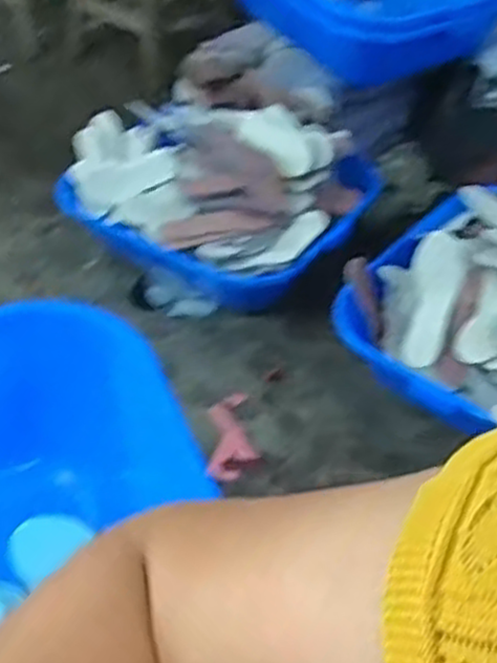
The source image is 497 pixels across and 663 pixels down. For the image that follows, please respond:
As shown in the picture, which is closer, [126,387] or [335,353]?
[126,387]

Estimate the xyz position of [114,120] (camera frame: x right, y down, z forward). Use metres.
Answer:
(-0.308, -0.486, 1.802)

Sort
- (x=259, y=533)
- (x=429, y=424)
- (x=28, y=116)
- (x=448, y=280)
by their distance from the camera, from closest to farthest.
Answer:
(x=259, y=533) → (x=448, y=280) → (x=429, y=424) → (x=28, y=116)

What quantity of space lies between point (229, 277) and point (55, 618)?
4.102ft

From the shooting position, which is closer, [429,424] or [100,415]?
[100,415]

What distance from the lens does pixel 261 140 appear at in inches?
67.05

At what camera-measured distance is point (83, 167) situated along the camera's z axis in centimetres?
172.6

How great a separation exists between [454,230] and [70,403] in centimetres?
91.4

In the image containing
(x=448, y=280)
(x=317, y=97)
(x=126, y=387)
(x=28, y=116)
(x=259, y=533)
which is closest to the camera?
(x=259, y=533)

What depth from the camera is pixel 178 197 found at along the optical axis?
5.166ft

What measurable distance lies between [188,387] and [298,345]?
0.753 ft

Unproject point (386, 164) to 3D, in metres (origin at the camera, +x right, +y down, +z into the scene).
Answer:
(0.330, -0.402, 1.899)

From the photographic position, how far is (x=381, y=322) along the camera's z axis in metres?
1.431

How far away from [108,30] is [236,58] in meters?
0.788

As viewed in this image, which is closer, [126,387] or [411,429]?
[126,387]

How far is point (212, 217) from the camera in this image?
1574 millimetres

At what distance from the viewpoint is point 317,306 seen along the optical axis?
5.117 ft

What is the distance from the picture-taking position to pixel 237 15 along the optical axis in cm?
214.8

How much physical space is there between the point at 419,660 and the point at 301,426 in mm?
1278

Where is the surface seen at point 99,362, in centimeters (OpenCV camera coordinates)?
(-14.7, 3.0, 76.9)

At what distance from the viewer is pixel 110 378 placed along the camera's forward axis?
2.543ft

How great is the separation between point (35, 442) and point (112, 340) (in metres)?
0.140

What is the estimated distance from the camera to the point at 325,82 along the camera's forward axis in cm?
172.1
